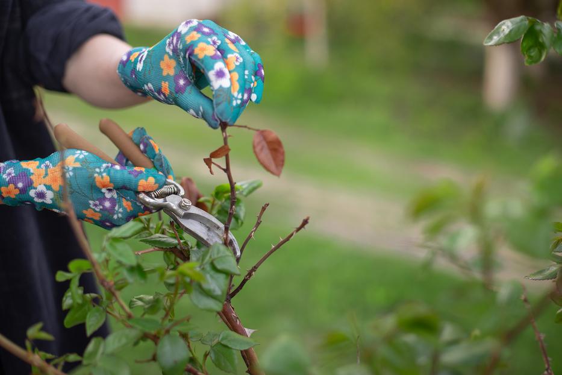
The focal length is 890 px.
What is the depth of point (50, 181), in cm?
83.0
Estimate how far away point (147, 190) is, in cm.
82.0
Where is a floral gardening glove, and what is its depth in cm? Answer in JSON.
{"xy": [197, 71], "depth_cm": 86.9}
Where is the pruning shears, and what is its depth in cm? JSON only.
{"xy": [159, 196], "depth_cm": 82.6}
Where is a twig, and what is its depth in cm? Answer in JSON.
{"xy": [230, 182], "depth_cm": 76.8}
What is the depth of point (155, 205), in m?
0.82
